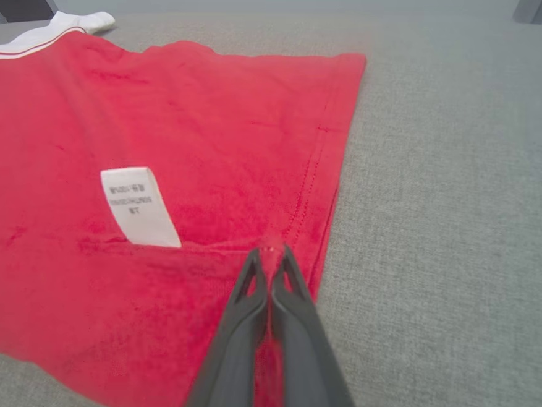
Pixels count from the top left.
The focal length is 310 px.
**Question:** distance point x=151, y=338 and point x=495, y=23
Use centimeters. Don't use digits.
**Answer:** thirty-three centimetres

**Question:** Compared to point x=151, y=338, how much farther from the lens is point x=495, y=23, in centimeters? Don't use digits.
**Answer:** thirteen centimetres

**Question:** From the camera's viewpoint, is point x=460, y=73 closer in than point x=165, y=160? (yes/no)
**Answer:** no

